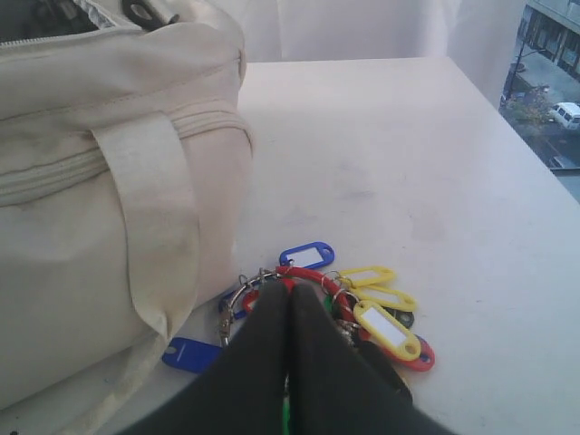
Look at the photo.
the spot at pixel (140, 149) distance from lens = 22.9 cm
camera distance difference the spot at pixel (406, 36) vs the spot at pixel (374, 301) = 45.8 cm
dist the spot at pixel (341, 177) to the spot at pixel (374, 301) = 17.0 cm
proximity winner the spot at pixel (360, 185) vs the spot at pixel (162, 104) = The spot at pixel (162, 104)
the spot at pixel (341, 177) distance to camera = 45.1 cm
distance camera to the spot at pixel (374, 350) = 27.9 cm
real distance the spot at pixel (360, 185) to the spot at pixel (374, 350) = 19.4 cm
